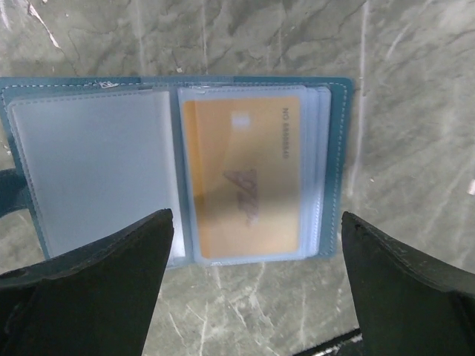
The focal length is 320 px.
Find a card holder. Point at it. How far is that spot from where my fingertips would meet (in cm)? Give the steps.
Where the fingertips would meet: at (256, 217), depth ≈ 14.9 cm
Card holder: at (171, 163), depth ≈ 15.5 cm
Ahead = object depth − fingertip depth = 15.5 − 14.9 = 0.6 cm
Right of the fingertips ≈ -4.1 cm
Down from the fingertips ≈ -2.5 cm
Distance = √(ahead² + right² + down²) = √(0.6² + (-4.1)² + (-2.5)²) = 4.8 cm
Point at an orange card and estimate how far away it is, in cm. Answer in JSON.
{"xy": [249, 178], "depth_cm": 16.1}
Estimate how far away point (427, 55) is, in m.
0.162
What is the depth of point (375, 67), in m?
0.161
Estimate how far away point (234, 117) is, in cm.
14.9
